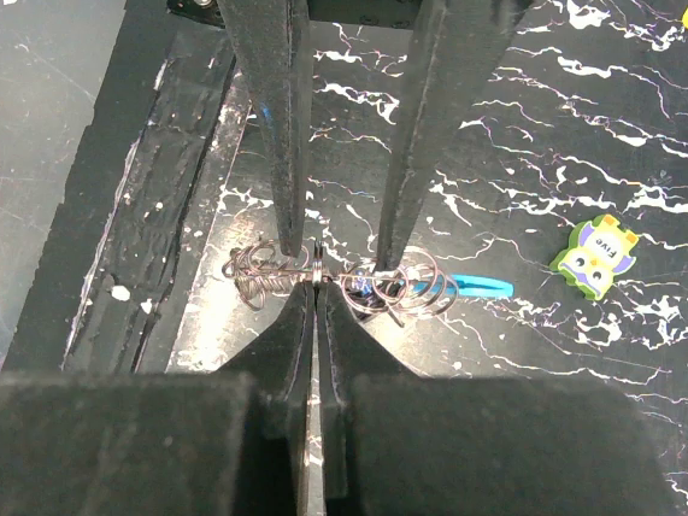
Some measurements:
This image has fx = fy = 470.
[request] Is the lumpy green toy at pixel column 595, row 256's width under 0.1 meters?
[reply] yes
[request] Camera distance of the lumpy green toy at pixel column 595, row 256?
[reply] roughly 0.421 meters
